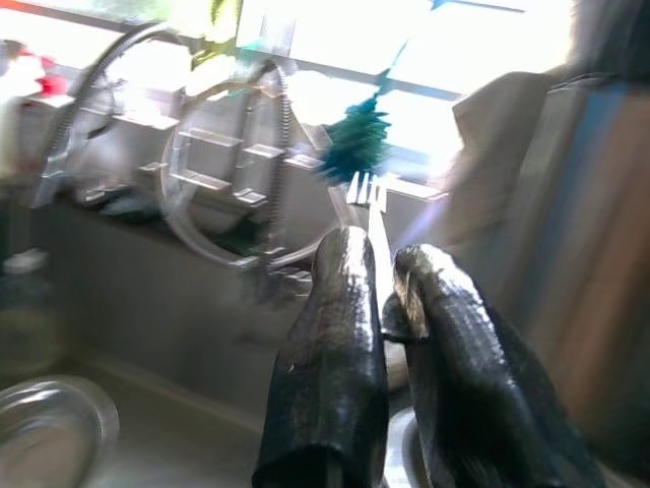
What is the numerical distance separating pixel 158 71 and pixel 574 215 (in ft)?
2.030

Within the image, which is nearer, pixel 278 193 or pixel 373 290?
pixel 373 290

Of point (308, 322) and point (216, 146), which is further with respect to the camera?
point (216, 146)

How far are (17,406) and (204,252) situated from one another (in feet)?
0.834

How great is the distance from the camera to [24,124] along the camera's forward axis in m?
0.571

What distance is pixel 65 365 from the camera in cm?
59.2

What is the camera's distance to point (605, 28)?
26.5cm

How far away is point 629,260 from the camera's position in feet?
0.775

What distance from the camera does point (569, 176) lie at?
25.1 centimetres

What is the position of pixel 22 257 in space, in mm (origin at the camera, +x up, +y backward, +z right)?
(-26, -527, -393)

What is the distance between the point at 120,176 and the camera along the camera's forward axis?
2.003 ft

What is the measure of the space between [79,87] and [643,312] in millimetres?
474

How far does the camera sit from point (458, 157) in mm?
390

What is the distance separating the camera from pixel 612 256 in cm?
23.9

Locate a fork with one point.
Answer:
(370,209)

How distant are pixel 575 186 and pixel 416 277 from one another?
0.219m

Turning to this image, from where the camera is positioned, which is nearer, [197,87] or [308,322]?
[308,322]

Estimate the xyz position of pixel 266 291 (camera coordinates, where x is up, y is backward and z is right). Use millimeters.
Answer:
(-52, -396, -58)
